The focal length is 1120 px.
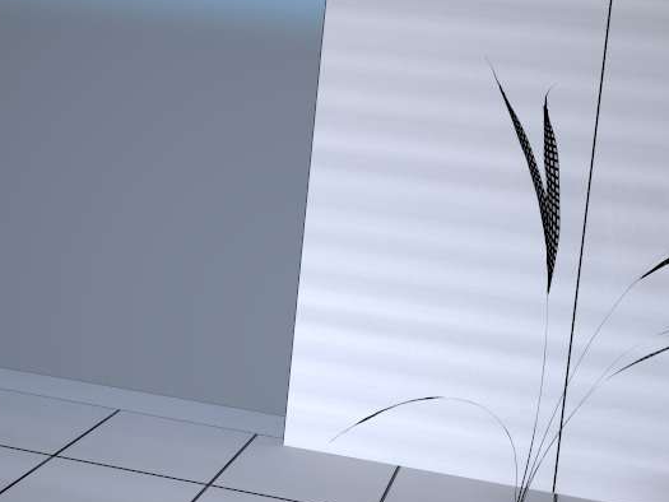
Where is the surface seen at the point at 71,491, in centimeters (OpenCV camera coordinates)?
(-90, 81, 392)

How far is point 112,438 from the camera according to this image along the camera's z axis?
14.6 ft

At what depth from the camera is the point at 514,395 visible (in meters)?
4.34

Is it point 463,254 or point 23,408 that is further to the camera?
point 23,408

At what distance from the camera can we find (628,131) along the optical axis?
4.10 metres

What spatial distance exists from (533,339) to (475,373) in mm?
258

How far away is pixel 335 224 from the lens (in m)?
4.39

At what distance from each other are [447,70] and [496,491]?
159cm

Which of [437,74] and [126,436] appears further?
[126,436]

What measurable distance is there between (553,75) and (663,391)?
123 cm

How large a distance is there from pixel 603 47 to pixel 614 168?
0.45 meters

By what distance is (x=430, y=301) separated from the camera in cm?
436

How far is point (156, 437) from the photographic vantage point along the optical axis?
4.51m

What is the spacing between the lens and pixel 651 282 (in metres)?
4.16

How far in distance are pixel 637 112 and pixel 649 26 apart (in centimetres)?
32

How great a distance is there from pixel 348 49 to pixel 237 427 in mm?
1637

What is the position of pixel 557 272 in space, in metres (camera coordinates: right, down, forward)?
(0.83, 0.08, 4.23)

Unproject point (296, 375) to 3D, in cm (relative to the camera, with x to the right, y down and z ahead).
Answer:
(-15, 49, 452)

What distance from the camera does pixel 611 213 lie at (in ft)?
13.6

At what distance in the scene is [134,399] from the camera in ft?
16.3

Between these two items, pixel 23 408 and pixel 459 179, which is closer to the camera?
pixel 459 179
